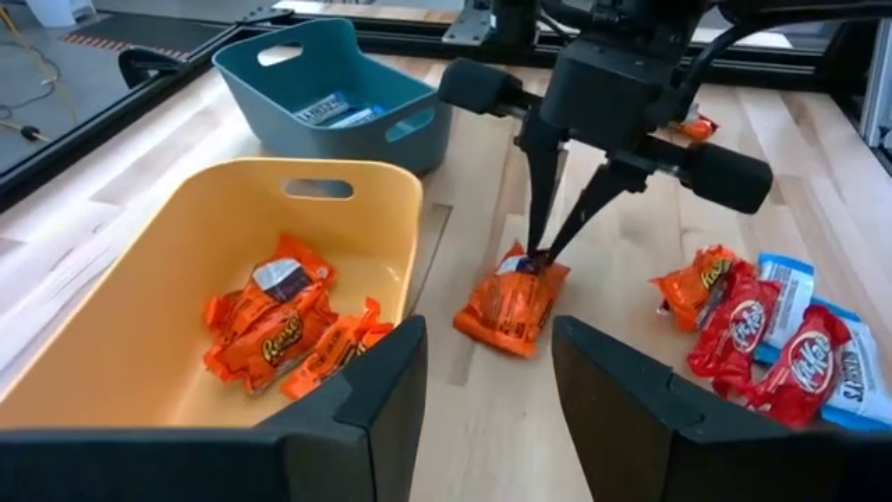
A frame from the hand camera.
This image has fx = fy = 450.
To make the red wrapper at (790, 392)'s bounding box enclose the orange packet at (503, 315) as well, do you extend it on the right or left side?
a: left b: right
a
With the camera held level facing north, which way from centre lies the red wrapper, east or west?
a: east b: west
a
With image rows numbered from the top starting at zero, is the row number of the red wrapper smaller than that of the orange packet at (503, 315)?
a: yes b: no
b
